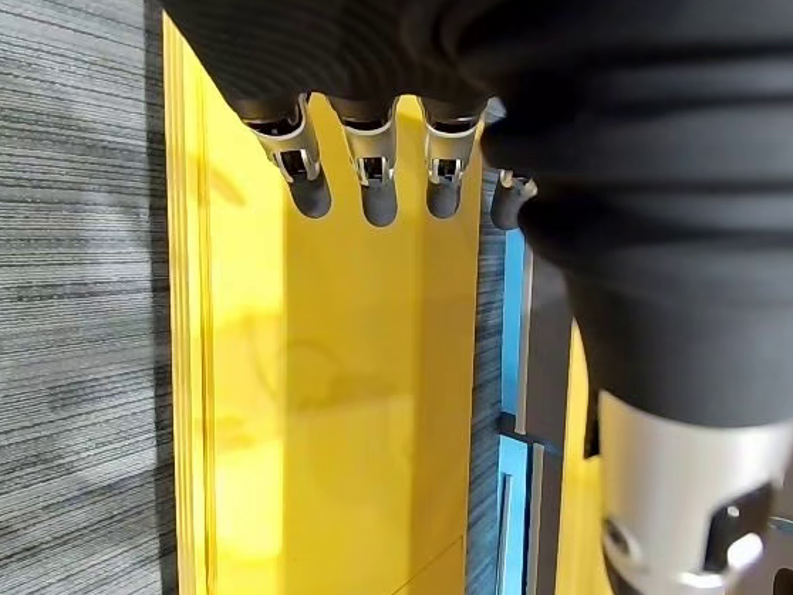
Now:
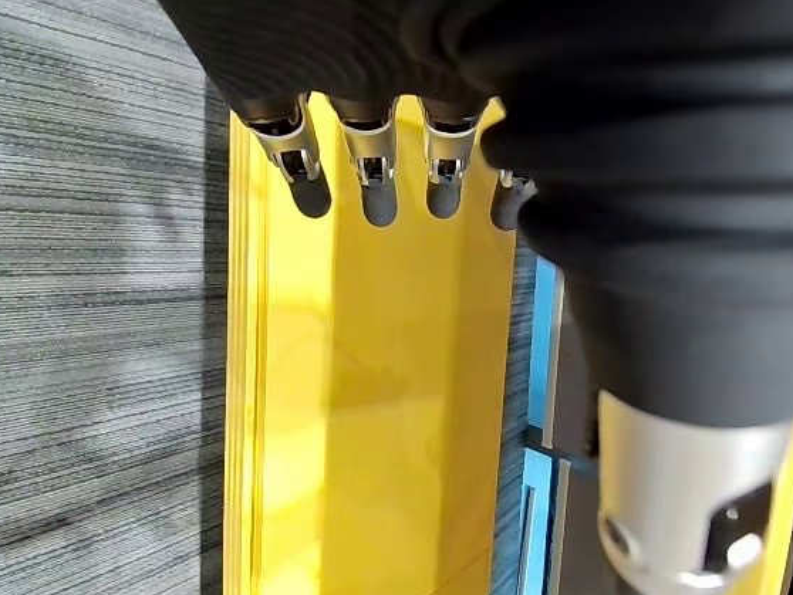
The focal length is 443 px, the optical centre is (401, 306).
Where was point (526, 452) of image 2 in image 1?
[501, 439]
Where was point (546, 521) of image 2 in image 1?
[523, 508]
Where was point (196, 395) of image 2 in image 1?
[148, 392]
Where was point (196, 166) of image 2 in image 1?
[138, 150]
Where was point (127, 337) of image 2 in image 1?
[67, 332]
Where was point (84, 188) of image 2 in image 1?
[13, 173]
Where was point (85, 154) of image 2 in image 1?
[14, 137]
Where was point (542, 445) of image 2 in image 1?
[515, 431]
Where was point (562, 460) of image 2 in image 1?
[536, 445]
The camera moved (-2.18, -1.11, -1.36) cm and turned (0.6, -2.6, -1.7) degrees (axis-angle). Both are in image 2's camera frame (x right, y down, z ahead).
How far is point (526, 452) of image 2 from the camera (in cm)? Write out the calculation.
Same point in image 1: (501, 439)
Lens distortion: small
Corrected for the turn = (501, 439) rotated by (-0.6, 2.6, 1.7) degrees = (519, 449)
Shift in x = 519 - 526 = -7 px, too small to triangulate
Estimated depth: about 101.9 cm
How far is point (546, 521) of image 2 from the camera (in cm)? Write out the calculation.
Same point in image 1: (523, 508)
Lens distortion: small
Corrected for the turn = (523, 508) rotated by (-0.6, 2.6, 1.7) degrees = (539, 520)
Shift in x = 539 - 546 = -7 px, too small to triangulate
Estimated depth: about 100.3 cm
